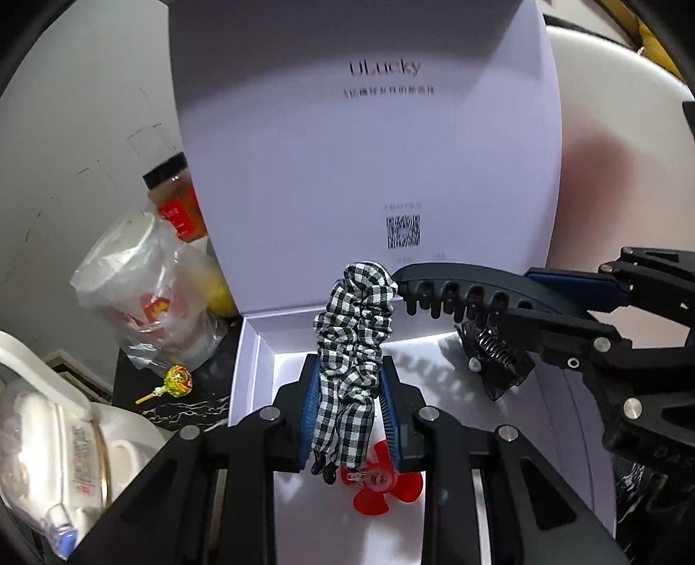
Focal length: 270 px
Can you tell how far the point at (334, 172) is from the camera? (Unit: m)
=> I'd say 0.124 meters.
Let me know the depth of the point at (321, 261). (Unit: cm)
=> It's about 15.3 centimeters away.
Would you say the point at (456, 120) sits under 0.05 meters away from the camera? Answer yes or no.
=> no
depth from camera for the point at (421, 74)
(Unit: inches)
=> About 3.7 inches.
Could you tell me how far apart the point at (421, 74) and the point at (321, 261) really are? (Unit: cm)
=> Looks like 11.8 centimeters.
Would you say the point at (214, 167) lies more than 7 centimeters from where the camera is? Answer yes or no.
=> yes
